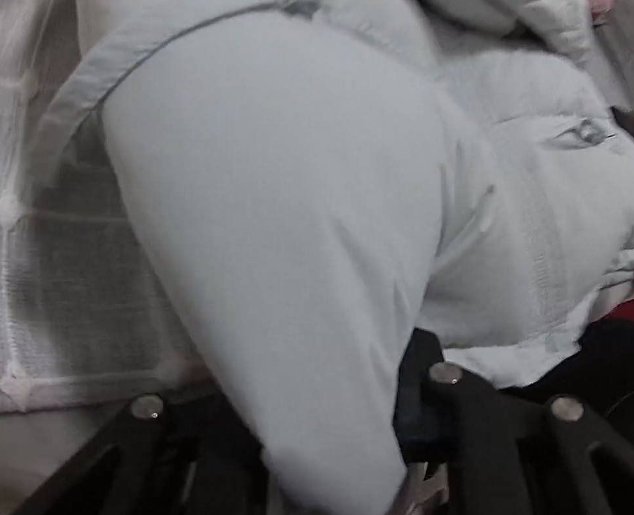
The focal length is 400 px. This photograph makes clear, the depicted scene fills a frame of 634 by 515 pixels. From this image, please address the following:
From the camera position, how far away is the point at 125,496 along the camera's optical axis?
54 mm

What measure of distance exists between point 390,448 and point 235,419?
32 millimetres

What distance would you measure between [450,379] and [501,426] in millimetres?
18

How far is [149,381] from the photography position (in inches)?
7.06

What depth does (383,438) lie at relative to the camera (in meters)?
0.077

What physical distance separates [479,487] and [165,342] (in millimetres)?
168

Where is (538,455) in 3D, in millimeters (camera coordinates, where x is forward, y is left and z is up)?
(67, -44, -44)

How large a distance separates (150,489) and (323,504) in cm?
3.3

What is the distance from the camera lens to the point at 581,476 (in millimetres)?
51

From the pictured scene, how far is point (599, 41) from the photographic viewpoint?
1.111 metres

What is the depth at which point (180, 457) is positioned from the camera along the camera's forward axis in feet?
0.247

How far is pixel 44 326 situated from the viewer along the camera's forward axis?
0.153 meters

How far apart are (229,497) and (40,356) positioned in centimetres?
14.4

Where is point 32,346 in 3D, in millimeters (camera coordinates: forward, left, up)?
(146, 130, -45)

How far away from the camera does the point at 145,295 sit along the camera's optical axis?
18.8cm

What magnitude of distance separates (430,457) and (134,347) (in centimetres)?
15.2

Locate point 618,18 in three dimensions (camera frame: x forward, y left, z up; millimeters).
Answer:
(1034, -1182, 907)

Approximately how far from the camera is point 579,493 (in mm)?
48
